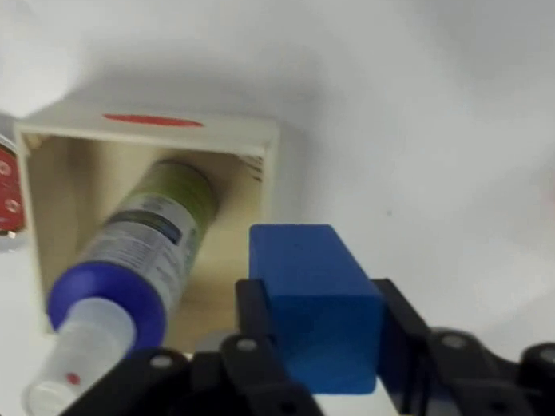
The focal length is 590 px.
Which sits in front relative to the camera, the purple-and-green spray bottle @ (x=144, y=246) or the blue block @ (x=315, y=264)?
It's the blue block.
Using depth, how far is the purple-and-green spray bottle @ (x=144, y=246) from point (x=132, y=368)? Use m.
They're about 0.15 m apart.
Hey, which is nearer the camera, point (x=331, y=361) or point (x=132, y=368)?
I'd say point (x=132, y=368).
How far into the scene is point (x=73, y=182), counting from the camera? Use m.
Its depth is about 0.37 m.
